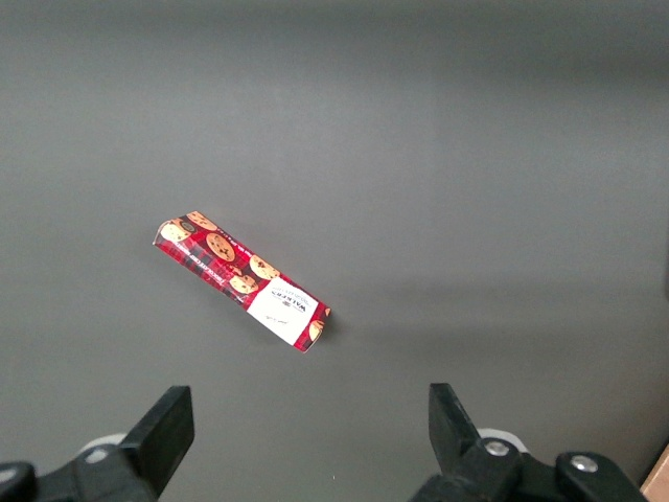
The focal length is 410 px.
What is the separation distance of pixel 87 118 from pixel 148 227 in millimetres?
159

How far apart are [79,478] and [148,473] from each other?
22 mm

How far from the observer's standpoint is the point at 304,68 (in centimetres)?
51.4

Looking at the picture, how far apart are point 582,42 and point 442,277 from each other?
34.4 cm

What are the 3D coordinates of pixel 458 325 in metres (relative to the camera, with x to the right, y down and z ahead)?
(0.171, 0.098, 0.574)

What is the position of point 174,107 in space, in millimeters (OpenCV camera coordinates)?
(-212, -194, 523)

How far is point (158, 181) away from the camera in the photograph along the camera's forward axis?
0.539 meters

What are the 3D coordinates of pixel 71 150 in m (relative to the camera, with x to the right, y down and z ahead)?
(-0.351, -0.140, 0.532)

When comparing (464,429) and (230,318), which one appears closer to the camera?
(464,429)

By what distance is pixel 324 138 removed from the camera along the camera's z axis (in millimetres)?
529

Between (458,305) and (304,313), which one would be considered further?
(458,305)

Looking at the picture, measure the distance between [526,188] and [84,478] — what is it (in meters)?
0.563

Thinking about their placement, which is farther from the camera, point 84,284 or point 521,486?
point 84,284

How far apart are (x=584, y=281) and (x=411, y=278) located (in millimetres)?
243

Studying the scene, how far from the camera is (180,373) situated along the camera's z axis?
1.946ft

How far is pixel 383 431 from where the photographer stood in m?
0.608

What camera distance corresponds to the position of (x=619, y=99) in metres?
0.522

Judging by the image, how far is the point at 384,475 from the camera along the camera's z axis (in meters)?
0.627

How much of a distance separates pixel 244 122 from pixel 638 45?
1.668 ft

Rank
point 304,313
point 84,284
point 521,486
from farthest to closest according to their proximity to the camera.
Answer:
point 84,284, point 304,313, point 521,486

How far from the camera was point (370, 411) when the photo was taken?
0.601 metres

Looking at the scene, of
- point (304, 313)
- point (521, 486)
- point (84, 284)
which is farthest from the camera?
point (84, 284)

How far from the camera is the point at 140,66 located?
1.686 feet
